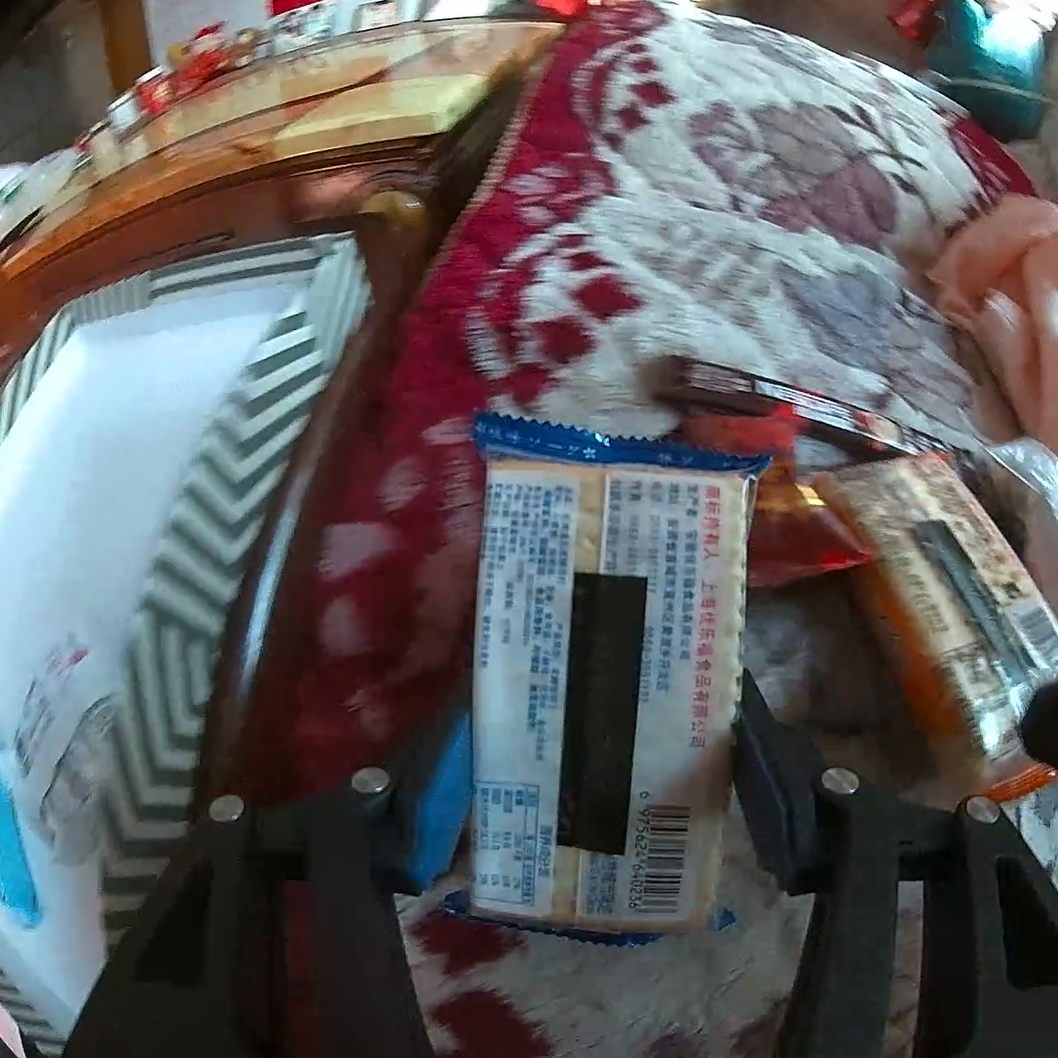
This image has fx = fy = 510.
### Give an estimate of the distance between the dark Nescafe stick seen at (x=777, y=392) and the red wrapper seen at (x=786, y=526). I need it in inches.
3.0 in

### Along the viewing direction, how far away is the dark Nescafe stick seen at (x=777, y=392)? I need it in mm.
177 mm

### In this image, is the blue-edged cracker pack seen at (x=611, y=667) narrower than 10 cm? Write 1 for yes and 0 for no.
1

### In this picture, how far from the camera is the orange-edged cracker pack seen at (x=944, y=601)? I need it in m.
0.116 m

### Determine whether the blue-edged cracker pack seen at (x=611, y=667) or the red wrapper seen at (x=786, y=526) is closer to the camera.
the blue-edged cracker pack

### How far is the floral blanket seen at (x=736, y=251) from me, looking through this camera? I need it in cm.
23.4 cm

